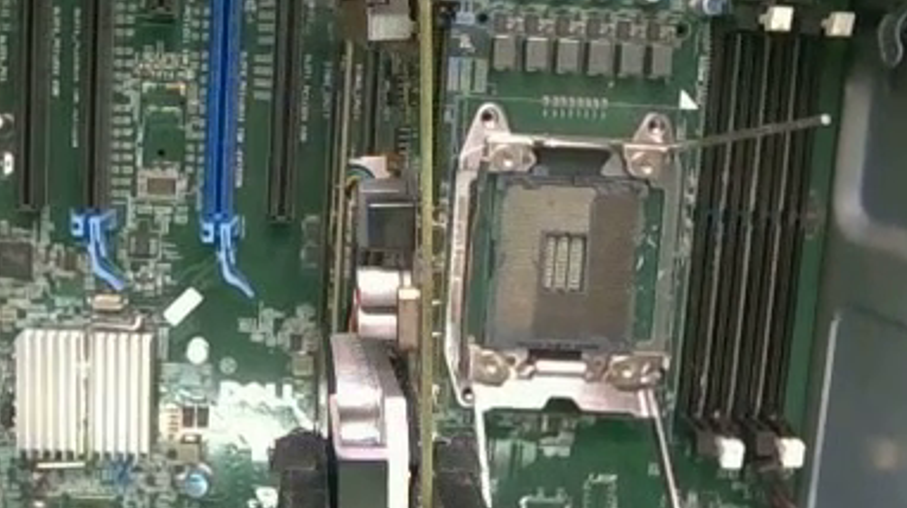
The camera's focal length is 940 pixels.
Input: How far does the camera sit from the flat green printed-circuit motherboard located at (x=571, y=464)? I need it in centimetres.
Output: ~32.2 centimetres
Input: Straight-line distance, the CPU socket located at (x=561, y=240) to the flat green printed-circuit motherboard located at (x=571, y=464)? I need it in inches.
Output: ~3.1 inches
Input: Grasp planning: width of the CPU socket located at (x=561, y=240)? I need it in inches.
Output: ~3.0 inches
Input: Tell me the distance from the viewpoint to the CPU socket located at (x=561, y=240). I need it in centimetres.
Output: ~31.2 centimetres
